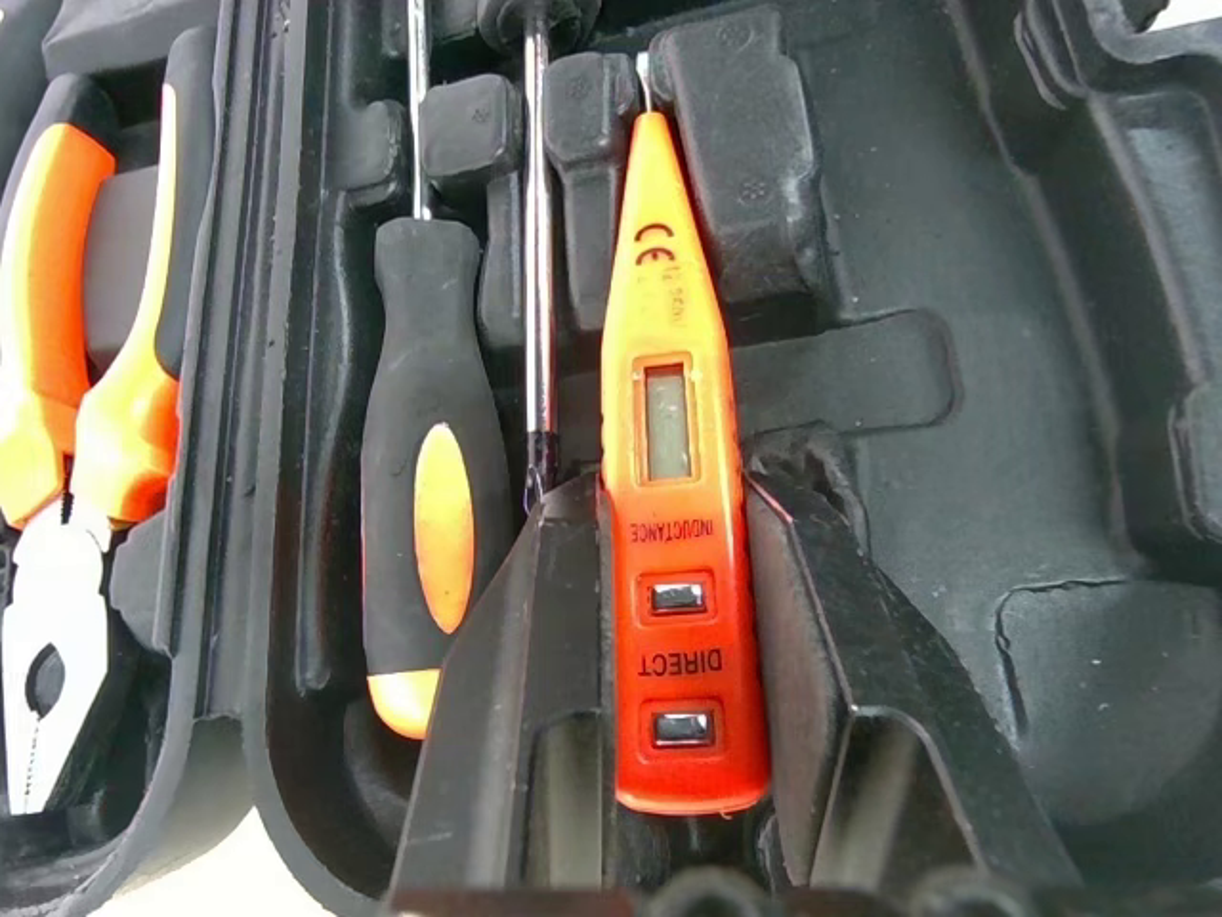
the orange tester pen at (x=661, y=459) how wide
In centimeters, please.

1.7 cm

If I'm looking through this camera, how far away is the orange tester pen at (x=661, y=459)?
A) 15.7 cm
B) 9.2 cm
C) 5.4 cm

B

